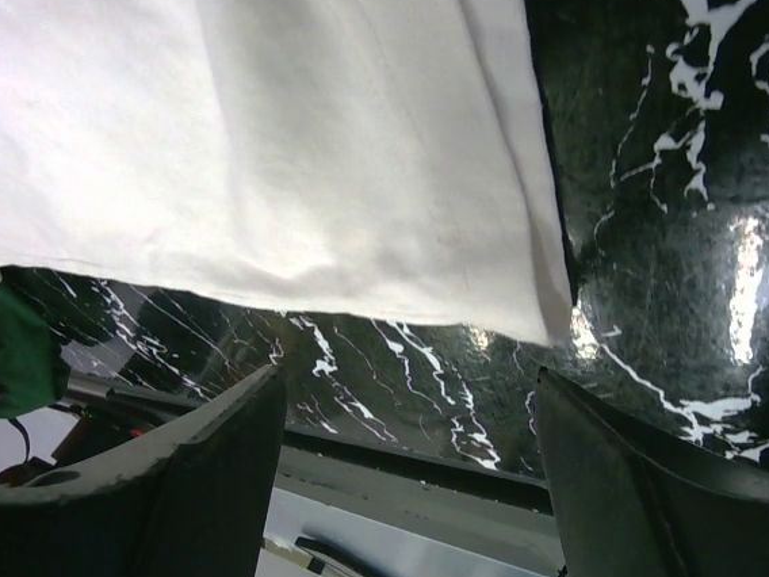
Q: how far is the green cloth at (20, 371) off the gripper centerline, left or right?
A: Maybe 29.6cm left.
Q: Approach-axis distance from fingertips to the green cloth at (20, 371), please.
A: About 14.1cm, forward only.
